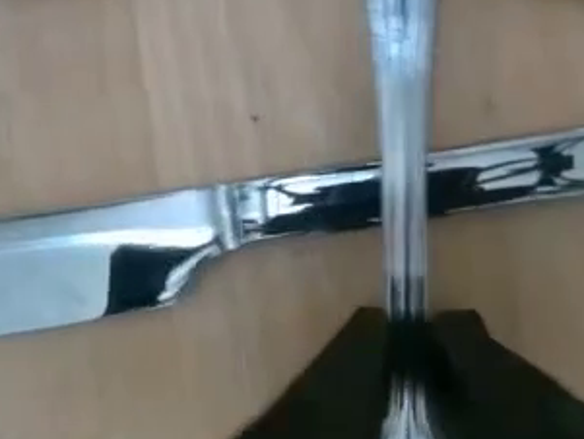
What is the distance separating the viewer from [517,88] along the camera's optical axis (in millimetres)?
91

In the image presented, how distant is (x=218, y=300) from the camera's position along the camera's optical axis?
0.086 meters

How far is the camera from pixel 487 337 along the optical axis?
86 millimetres

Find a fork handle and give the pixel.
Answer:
(396, 164)

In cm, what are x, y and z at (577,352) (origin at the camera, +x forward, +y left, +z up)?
(9.1, -4.3, -2.0)

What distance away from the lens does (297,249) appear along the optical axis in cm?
9.8

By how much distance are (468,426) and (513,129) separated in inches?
1.73

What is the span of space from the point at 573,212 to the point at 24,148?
0.272 ft

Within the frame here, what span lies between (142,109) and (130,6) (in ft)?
0.051

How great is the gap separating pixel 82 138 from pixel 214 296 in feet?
0.107

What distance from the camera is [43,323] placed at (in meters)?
0.088

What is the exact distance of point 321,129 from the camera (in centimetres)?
9.6

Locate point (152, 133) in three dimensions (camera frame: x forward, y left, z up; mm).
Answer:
(96, 20, 13)

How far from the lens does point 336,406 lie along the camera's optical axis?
0.067m

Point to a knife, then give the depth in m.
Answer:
(311, 222), 0.097 m

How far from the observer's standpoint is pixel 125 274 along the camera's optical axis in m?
0.086
